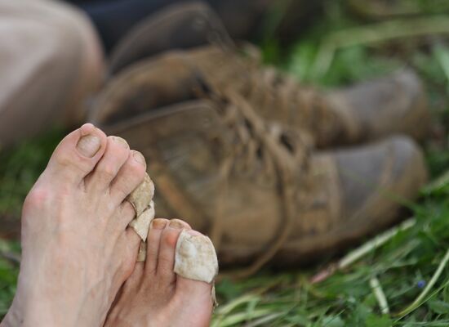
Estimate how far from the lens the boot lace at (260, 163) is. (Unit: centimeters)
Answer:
89
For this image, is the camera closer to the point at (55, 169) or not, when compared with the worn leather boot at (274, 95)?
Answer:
Yep.
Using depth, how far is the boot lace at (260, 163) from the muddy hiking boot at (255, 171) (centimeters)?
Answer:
1
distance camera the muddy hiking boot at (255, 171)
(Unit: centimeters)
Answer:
88
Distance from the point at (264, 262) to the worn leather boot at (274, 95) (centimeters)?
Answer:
18
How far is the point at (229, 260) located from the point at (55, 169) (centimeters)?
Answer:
24
